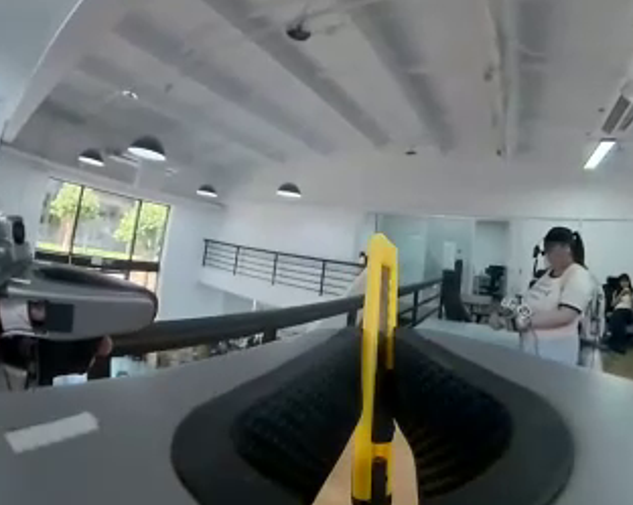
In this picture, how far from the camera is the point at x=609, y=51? Close to 1.67 meters.
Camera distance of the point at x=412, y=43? Roughly 2.65 meters from the viewpoint.
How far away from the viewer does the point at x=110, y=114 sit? I'd say 5.49 meters.
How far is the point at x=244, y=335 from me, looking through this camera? The camera is 1.21 meters from the point at x=244, y=335.
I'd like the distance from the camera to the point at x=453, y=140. 4.97 meters from the camera.
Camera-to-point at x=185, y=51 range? Its depth is about 3.51 meters.
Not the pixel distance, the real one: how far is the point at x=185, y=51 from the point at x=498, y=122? I'd say 4.61 meters.
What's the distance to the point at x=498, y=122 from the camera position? I'd say 3.67 meters.
